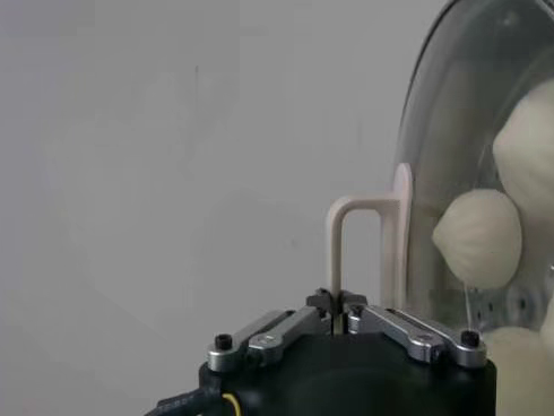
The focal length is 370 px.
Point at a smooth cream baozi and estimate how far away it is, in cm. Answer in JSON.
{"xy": [476, 233], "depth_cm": 27.0}
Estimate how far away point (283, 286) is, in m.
0.539
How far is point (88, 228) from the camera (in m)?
0.518
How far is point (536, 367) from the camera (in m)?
0.219
